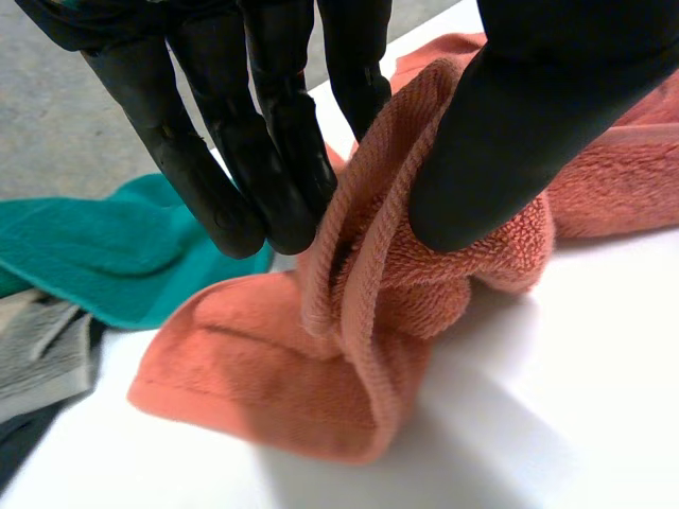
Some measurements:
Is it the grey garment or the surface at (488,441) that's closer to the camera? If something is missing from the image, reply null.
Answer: The surface at (488,441) is closest.
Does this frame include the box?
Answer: No
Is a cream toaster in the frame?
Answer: No
